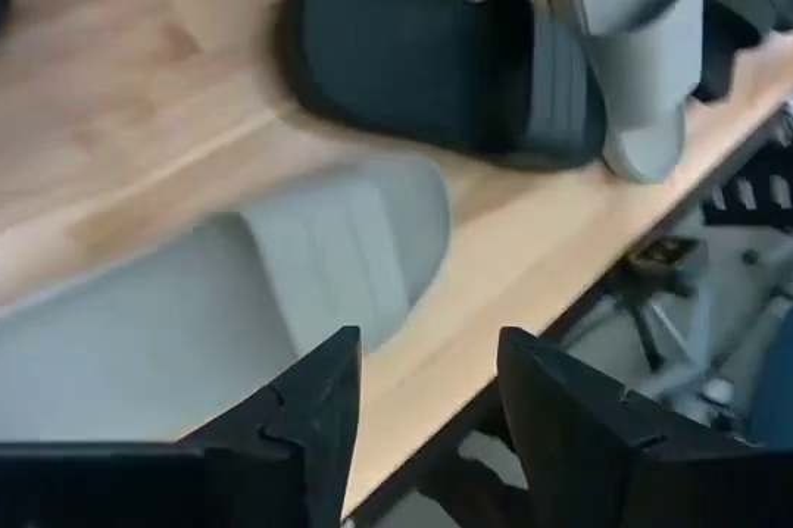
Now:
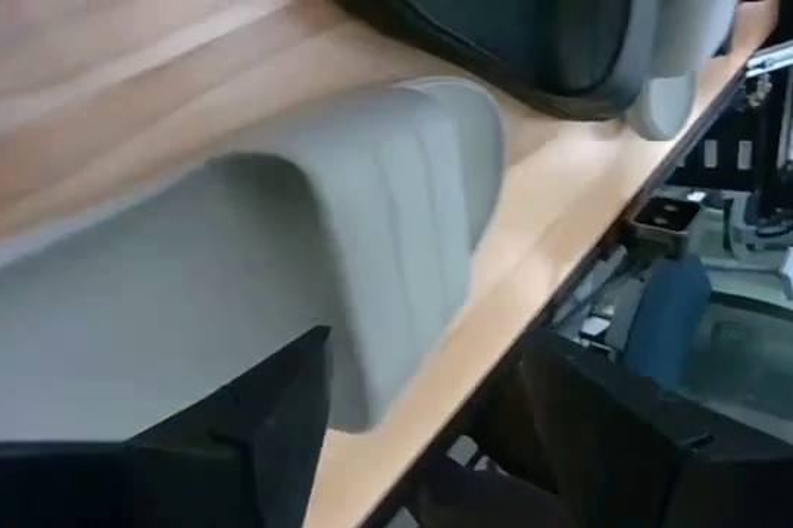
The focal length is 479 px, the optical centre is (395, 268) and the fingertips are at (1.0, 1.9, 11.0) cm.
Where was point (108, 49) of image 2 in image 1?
[160, 159]
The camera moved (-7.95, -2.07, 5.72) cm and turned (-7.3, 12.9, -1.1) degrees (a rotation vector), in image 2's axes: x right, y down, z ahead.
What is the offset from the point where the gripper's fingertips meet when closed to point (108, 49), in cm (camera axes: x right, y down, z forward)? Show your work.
Match in image 1: (160, 159)
Lens distortion: small
Without the rotation = (160, 159) rotated by (7.3, -12.9, 1.1) degrees = (-5, 62)
Parallax in x = -5 - 108 = -113 px
Pixels from centre = -5 - 395 = -400 px
Depth = (focal length · move right - pixels from centre · move ahead) / parallax = (479 · (-7.95) - (-400) · 5.72) / (-113) = (-3808.05 - (-2288)) / (-113) = -1520.05 / (-113) = 13.5 cm
Right of the camera ≈ -8.2 cm
Down from the camera ≈ -6.3 cm
Offset = (right, down, depth) - fingertips = (-8.2, -6.3, 13.5) - (1.0, 1.9, 11.0) = (-9.2, -8.2, 2.5) cm
Between the fingers? no
